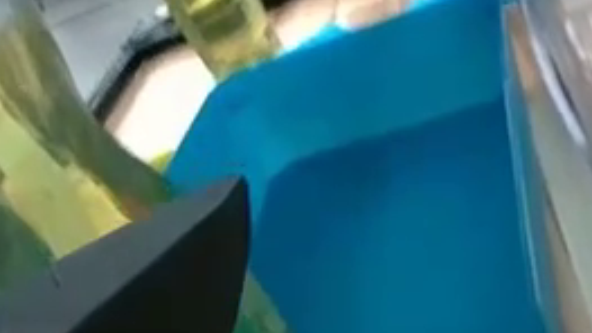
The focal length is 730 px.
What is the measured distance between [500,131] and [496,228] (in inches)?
3.11

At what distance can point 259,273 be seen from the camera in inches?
16.21

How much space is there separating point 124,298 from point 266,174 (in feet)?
1.343

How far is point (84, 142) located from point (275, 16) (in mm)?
533

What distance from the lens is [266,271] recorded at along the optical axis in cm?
41.0

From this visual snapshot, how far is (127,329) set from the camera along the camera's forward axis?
74 mm

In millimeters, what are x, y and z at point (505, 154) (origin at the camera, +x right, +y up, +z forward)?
(114, 6, 387)

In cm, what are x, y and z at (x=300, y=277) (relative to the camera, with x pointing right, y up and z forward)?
(0.4, -5.7, 39.2)

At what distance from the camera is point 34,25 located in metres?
0.230

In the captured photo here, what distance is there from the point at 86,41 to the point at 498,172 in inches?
183.54

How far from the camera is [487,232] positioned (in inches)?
13.66

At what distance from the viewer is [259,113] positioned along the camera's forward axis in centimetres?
47.3

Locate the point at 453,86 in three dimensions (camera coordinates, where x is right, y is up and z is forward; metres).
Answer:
(0.096, 0.049, 0.436)

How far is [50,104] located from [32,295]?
0.170 m

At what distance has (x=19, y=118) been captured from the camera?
22.8 cm

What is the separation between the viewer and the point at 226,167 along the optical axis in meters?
0.438

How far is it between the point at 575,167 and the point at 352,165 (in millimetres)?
146

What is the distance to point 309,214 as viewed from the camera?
434mm
